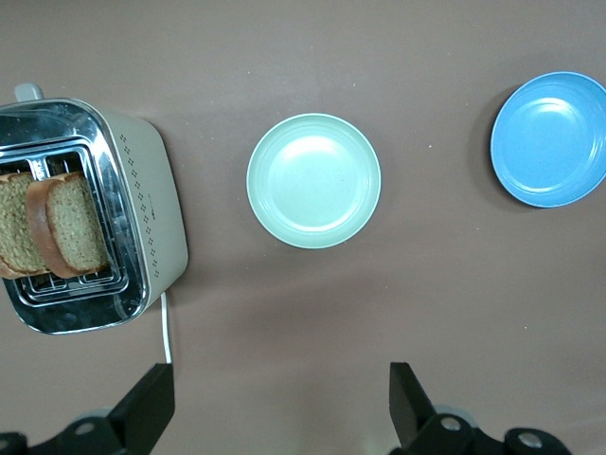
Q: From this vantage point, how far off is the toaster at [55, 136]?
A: 0.365 meters
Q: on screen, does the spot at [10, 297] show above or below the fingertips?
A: Above
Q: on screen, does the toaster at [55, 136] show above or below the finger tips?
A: Above
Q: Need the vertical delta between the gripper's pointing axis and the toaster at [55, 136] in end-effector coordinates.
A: Up 0.139 meters
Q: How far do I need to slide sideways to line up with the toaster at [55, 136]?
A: Left 0.242 meters
